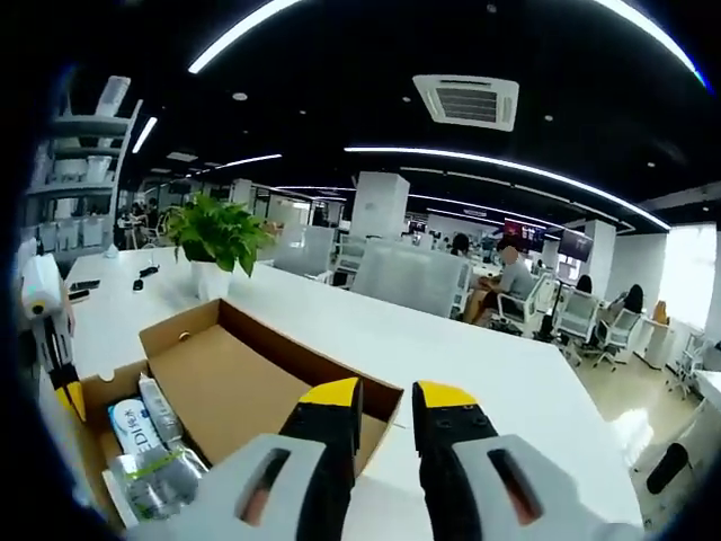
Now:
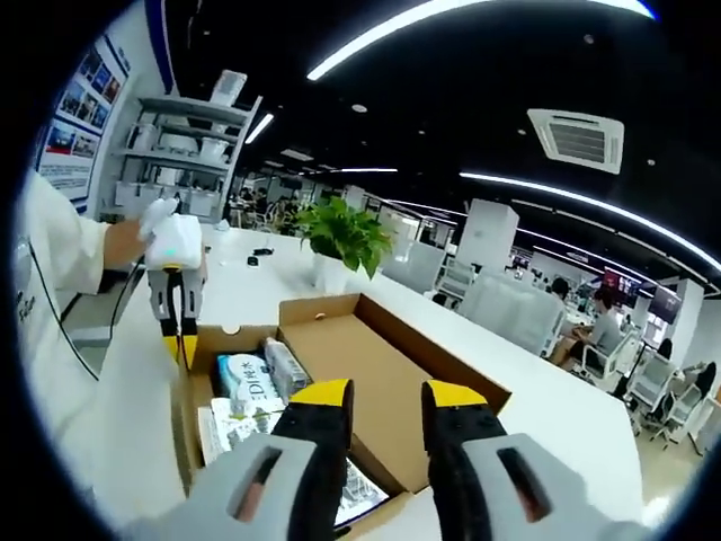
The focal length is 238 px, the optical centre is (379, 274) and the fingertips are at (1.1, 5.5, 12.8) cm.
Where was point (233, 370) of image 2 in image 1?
[119, 421]
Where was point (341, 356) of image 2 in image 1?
[206, 382]
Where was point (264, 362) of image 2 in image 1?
[143, 405]
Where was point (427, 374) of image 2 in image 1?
[303, 383]
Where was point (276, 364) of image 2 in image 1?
[148, 406]
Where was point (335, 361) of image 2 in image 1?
[199, 389]
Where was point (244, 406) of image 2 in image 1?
[136, 461]
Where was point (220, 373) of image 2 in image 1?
[113, 427]
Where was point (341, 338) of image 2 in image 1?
[206, 358]
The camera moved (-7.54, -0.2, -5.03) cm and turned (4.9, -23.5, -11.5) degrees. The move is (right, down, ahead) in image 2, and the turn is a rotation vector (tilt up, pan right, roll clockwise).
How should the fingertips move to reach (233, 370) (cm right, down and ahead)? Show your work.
Same point in image 1: (119, 421)
Lens distortion: too large to triangulate
Depth ≈ 23.9 cm
Right of the camera ≈ -18.4 cm
Down from the camera ≈ 12.0 cm
Offset = (right, down, depth) - fingertips = (-18.4, 12.0, 23.9) - (1.1, 5.5, 12.8) = (-19.5, 6.5, 11.1) cm
If I closed now, would that point be between the fingertips? no
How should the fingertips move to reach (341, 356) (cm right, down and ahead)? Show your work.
Same point in image 1: (206, 382)
Lens distortion: too large to triangulate
Depth ≈ 30.3 cm
Right of the camera ≈ -5.1 cm
Down from the camera ≈ 11.1 cm
Offset = (right, down, depth) - fingertips = (-5.1, 11.1, 30.3) - (1.1, 5.5, 12.8) = (-6.2, 5.6, 17.5) cm
If I closed now, would that point be between the fingertips? no
